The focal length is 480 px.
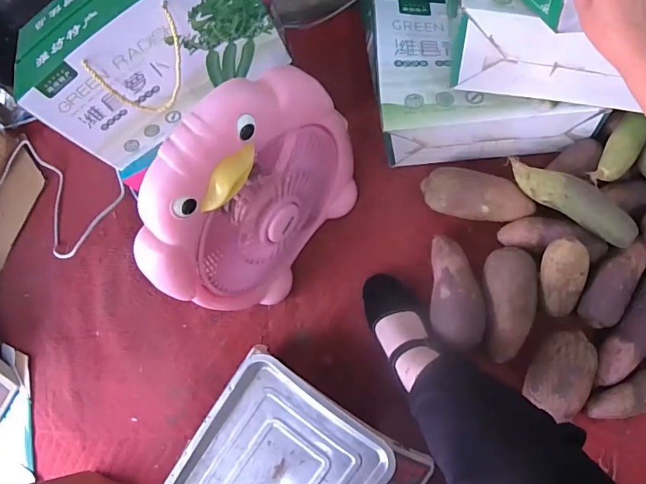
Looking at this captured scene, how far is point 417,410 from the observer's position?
1.786 ft

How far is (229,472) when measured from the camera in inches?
26.02

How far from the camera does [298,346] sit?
0.767 meters

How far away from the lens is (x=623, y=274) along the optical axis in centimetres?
58.9

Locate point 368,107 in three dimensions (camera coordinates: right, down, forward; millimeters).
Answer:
(75, -233, 812)

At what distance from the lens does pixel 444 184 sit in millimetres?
692

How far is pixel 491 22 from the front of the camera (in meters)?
0.525

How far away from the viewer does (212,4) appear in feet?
1.821

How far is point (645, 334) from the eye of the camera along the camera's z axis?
0.571m

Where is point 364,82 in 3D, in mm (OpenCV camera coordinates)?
(68, -290, 838)

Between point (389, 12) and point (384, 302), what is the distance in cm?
47.0

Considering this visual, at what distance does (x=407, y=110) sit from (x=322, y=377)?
16.76 inches

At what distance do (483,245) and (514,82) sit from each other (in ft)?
0.849

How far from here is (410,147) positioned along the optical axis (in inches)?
27.86

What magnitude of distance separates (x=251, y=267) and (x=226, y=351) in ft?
0.675

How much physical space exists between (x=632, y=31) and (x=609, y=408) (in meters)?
0.542

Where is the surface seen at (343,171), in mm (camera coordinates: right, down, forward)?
(31, -109, 737)
